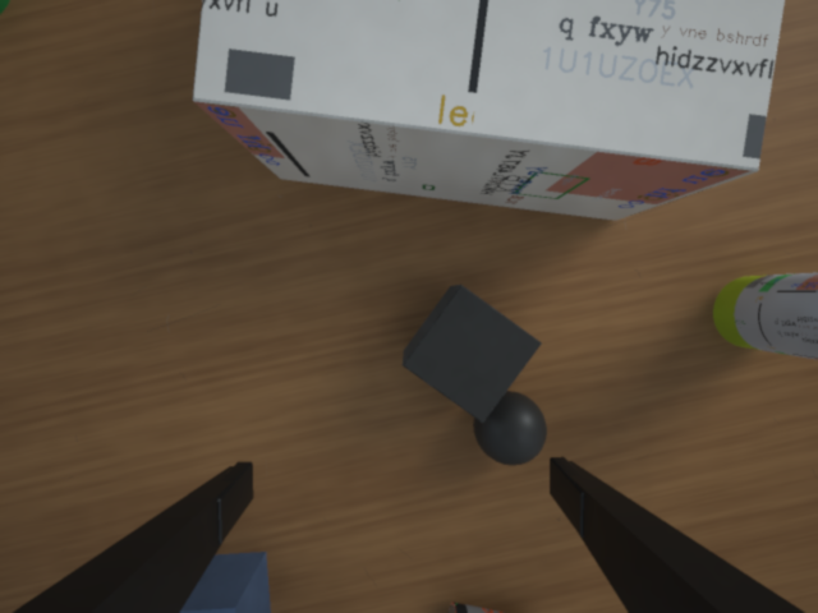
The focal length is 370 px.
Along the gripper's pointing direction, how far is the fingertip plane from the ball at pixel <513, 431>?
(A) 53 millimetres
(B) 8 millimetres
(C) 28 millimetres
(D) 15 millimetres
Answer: A
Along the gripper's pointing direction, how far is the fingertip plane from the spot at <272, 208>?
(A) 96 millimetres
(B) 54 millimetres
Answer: A
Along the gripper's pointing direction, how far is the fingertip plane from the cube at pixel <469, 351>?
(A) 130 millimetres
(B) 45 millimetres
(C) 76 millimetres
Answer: B
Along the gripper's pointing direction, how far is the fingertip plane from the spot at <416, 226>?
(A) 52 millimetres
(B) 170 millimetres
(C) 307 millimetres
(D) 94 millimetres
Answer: D
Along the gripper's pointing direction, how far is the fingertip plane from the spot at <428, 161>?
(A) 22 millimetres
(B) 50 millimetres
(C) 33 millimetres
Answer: C
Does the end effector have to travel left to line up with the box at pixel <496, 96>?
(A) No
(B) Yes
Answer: A
